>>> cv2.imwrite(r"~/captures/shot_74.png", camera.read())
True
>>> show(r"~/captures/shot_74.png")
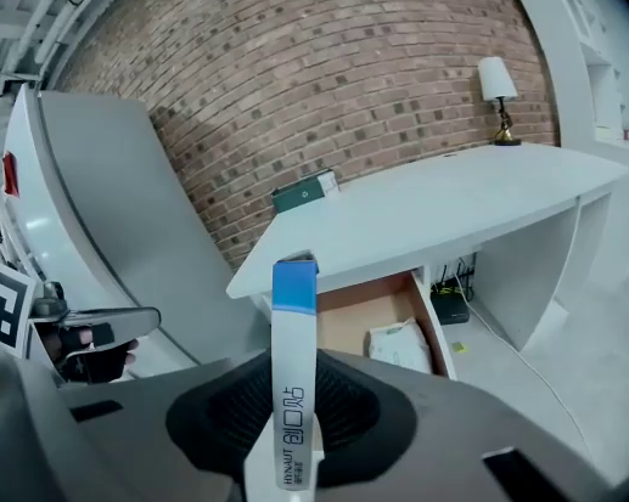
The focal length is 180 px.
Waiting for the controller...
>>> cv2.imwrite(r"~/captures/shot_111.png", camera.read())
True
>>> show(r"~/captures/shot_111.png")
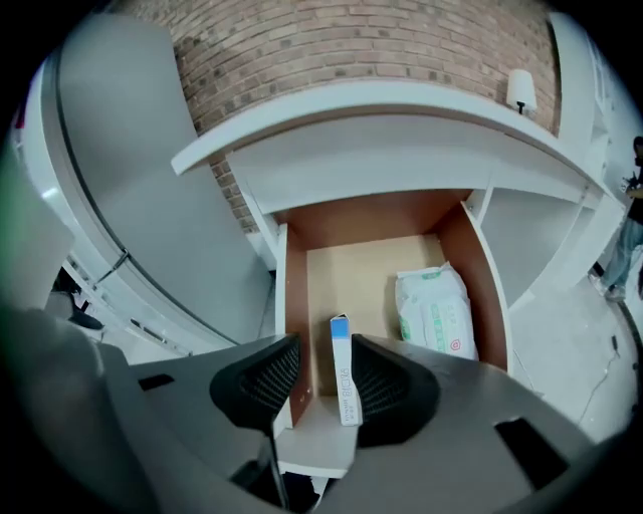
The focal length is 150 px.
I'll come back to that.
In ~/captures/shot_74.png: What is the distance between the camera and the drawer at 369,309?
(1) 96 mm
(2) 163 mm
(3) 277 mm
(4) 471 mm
4
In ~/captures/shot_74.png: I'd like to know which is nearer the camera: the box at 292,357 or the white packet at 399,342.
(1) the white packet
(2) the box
2
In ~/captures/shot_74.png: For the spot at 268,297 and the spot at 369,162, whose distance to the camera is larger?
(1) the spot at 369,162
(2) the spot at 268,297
1
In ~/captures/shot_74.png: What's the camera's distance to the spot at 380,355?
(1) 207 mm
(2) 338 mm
2
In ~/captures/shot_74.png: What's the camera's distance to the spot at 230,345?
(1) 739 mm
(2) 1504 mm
1
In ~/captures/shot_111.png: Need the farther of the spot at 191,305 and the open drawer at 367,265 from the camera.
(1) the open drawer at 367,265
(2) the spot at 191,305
2
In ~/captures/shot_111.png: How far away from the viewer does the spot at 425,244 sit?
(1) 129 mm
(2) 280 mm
2
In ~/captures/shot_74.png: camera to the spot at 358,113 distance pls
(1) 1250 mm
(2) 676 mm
2
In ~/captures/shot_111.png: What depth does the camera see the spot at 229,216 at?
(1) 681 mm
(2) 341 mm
1
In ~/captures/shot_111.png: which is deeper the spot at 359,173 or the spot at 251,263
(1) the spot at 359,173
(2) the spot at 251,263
2
